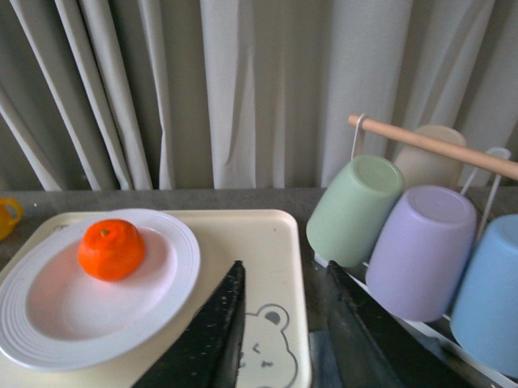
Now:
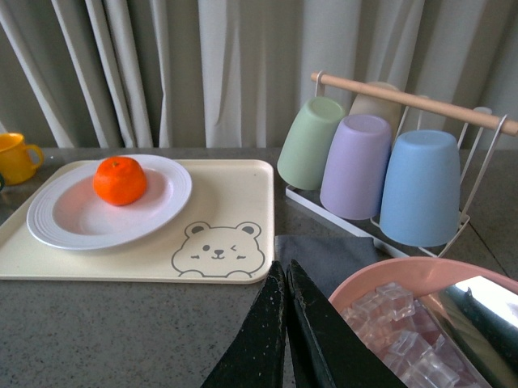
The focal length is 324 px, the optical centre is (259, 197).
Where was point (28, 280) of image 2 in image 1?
out of view
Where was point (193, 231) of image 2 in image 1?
hidden
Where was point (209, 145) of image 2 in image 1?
[217, 186]
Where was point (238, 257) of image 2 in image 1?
[263, 364]
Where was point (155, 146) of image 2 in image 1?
[155, 188]
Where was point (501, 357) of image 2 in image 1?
out of view
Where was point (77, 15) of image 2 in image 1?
[55, 46]
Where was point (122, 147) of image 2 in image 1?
[117, 189]
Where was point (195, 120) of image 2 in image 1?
[201, 159]
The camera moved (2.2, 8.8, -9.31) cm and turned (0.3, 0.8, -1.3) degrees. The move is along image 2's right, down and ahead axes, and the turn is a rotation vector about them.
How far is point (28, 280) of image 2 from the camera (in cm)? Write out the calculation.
Same point in image 1: out of view, so can't triangulate
Estimated depth ≈ 37.8 cm
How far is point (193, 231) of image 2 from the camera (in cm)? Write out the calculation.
Same point in image 1: hidden, so can't triangulate
Estimated depth ≈ 44.3 cm
